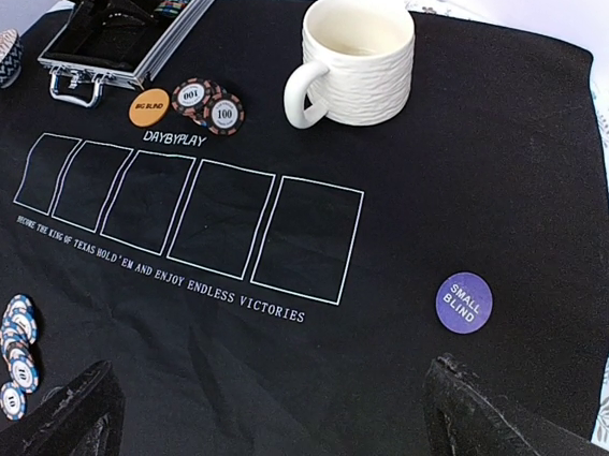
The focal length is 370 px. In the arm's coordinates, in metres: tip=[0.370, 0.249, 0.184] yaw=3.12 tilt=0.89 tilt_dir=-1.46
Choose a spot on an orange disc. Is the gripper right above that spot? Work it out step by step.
Orange disc: at (150, 106)
Where the gripper would land: (313, 366)
Error right in the image ≈ -0.155 m
Error up in the image ≈ 0.256 m
Image right, in the arm's axes = (cos(yaw), sin(yaw)) = (cos(3.12), sin(3.12)) = (-1.000, 0.022)
Image up, in the arm's axes = (-sin(yaw), cos(yaw)) = (-0.022, -1.000)
Move = error right × image right + error up × image up = -0.155 × (-1.000, 0.022) + 0.256 × (-0.022, -1.000) = (0.149, -0.259) m
Goal = tip + move = (0.370, 0.249) + (0.149, -0.259) = (0.519, -0.010) m
Length of the move = √(0.149² + (-0.259)²) = 0.299 m
Lined up (within 0.02 m)? 0.299 ≥ 0.02, so no
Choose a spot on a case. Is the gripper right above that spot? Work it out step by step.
Case: at (84, 59)
Where the gripper would land: (313, 366)
Error right in the image ≈ -0.247 m
Error up in the image ≈ 0.329 m
Image right, in the arm's axes = (cos(yaw), sin(yaw)) = (cos(3.12), sin(3.12)) = (-1.000, 0.022)
Image up, in the arm's axes = (-sin(yaw), cos(yaw)) = (-0.022, -1.000)
Move = error right × image right + error up × image up = -0.247 × (-1.000, 0.022) + 0.329 × (-0.022, -1.000) = (0.240, -0.334) m
Goal = tip + move = (0.370, 0.249) + (0.240, -0.334) = (0.610, -0.085) m
Length of the move = √(0.240² + (-0.334)²) = 0.411 m
Lined up (within 0.02 m)? 0.411 ≥ 0.02, so no
